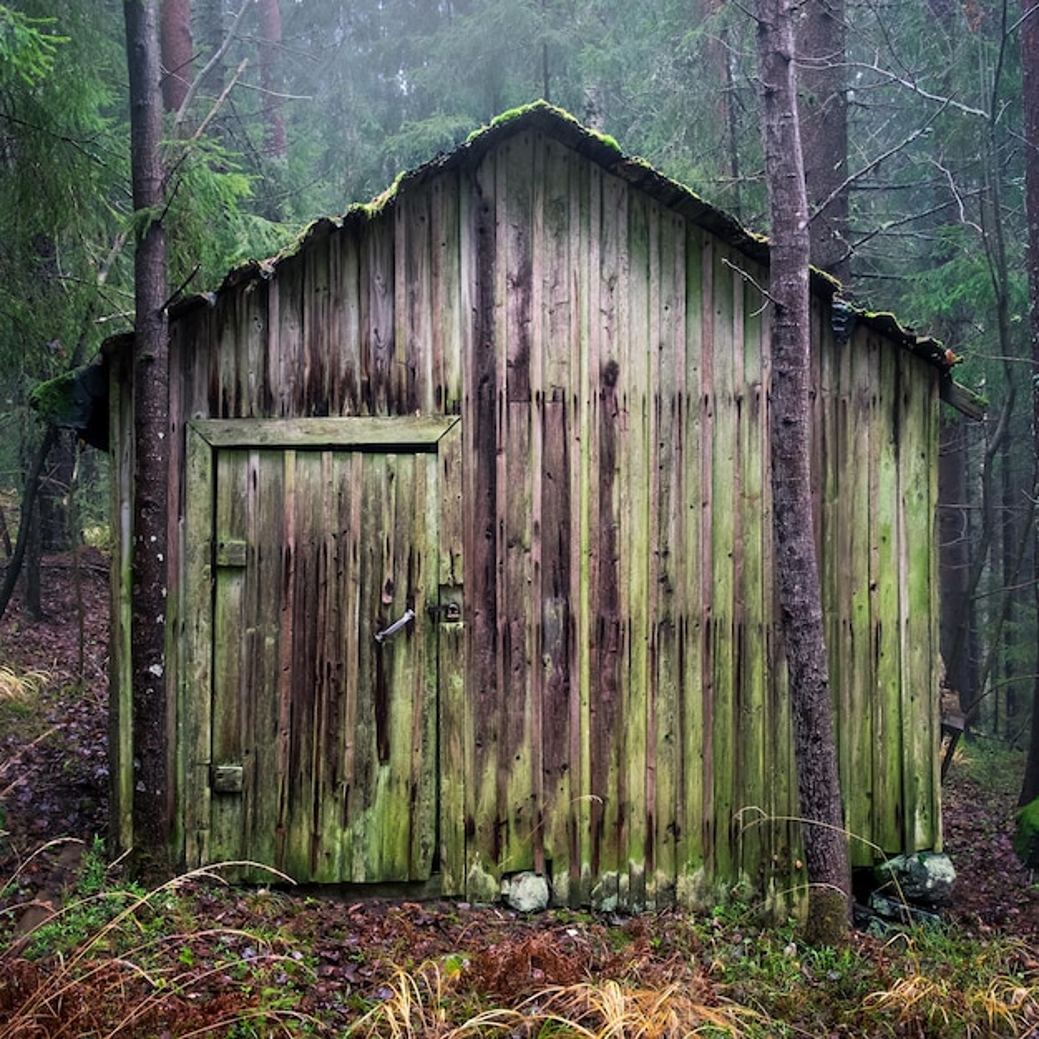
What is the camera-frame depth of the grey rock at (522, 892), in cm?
553.1
